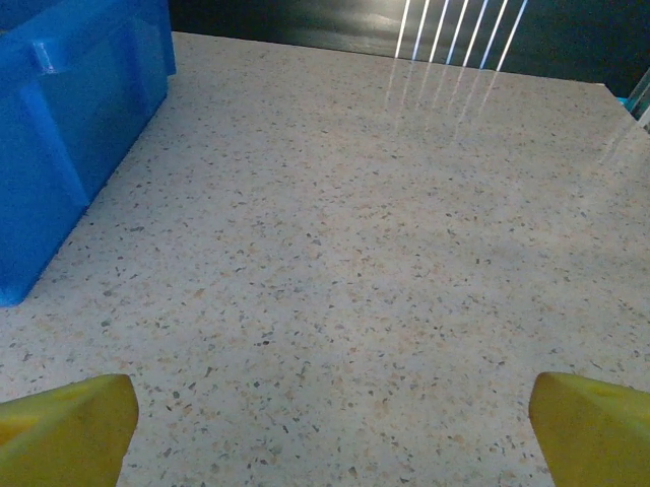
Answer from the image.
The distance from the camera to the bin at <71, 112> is nineteen centimetres.
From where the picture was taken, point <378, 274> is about twenty-two centimetres away.
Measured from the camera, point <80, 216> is twenty-two centimetres away.
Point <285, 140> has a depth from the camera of thirty centimetres.
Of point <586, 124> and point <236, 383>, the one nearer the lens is point <236, 383>.
